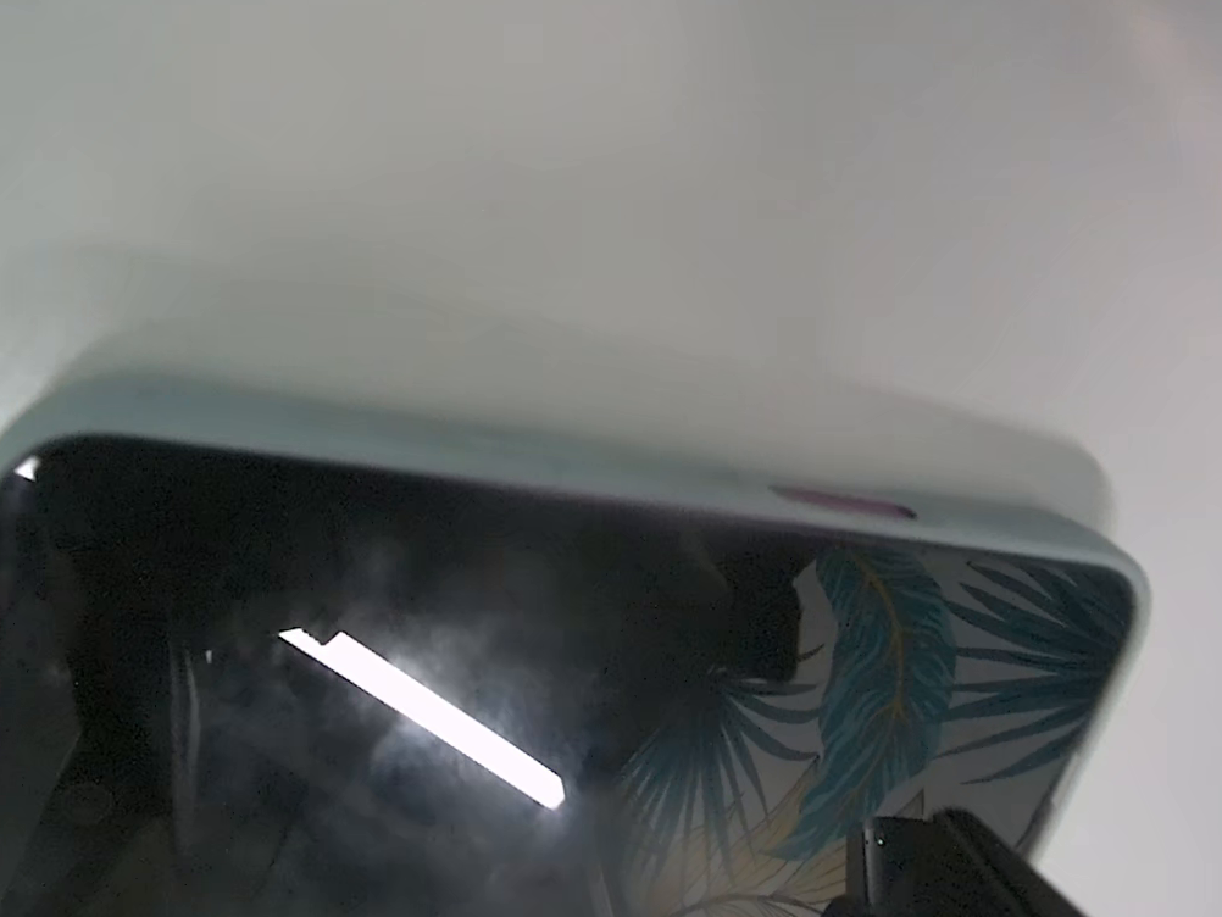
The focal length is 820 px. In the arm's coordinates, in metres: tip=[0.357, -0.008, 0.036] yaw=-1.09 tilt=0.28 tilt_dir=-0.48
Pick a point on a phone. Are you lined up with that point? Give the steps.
Phone: pixel (522, 698)
Where the gripper would land: (528, 796)
Offset right in the image ≈ -0.001 m
Offset up in the image ≈ 0.014 m
Image right, in the arm's axes = (cos(yaw), sin(yaw)) = (cos(-1.09), sin(-1.09)) = (0.462, -0.887)
Image up, in the arm's axes = (-sin(yaw), cos(yaw)) = (0.887, 0.462)
Move = offset right × image right + offset up × image up = -0.001 × (0.462, -0.887) + 0.014 × (0.887, 0.462) = (0.012, 0.007) m
Target = tip + move = (0.357, -0.008) + (0.012, 0.007) = (0.369, -0.001) m
Distance to move = √(0.012² + 0.007²) = 0.014 m
Lined up (within 0.02 m)? 0.014 < 0.02, so yes
